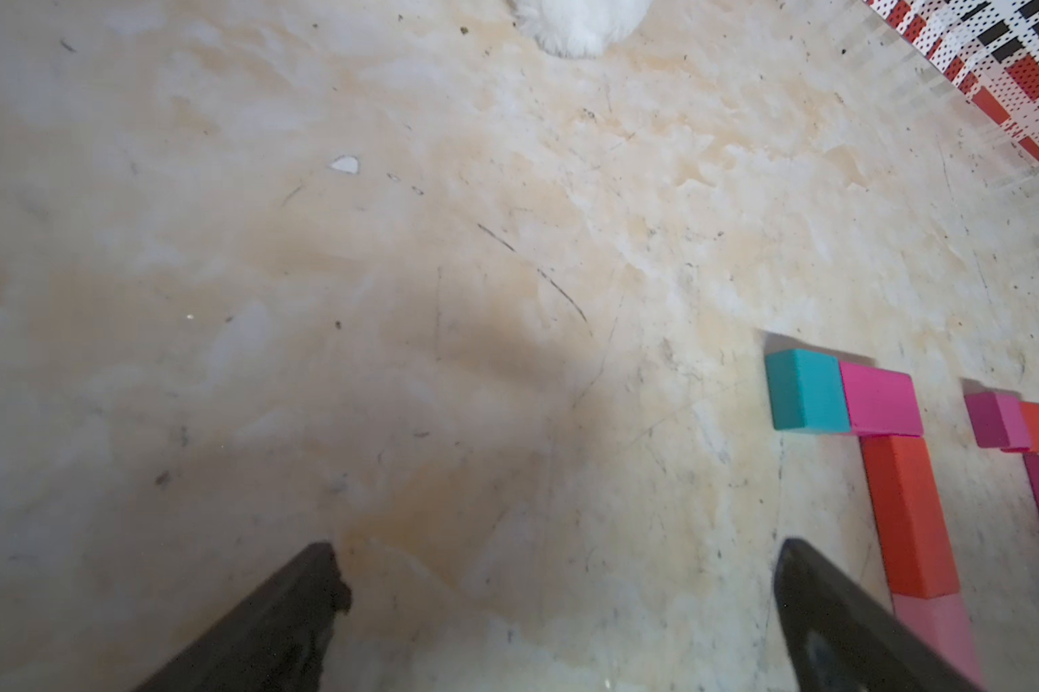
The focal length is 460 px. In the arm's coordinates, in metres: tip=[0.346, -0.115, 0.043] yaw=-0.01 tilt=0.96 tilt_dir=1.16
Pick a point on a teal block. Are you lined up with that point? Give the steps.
Teal block: pixel (804, 397)
Going straight down, the gripper lands at: (493, 551)
Offset right in the picture ~ 0.122 m
Offset up in the picture ~ 0.047 m
Picture right, in the arm's axes = (cos(yaw), sin(yaw)) = (cos(-0.01), sin(-0.01)) = (1.000, -0.010)
Picture up, in the arm's axes = (-sin(yaw), cos(yaw)) = (0.010, 1.000)
Move = offset right * picture right + offset up * picture up = 0.122 * (1.000, -0.010) + 0.047 * (0.010, 1.000) = (0.122, 0.046) m
Target = tip + move = (0.346, -0.115) + (0.122, 0.046) = (0.468, -0.069) m
Distance to move = sqrt(0.122**2 + 0.046**2) = 0.130 m
Lined up (within 0.02 m)? 0.130 >= 0.02, so no
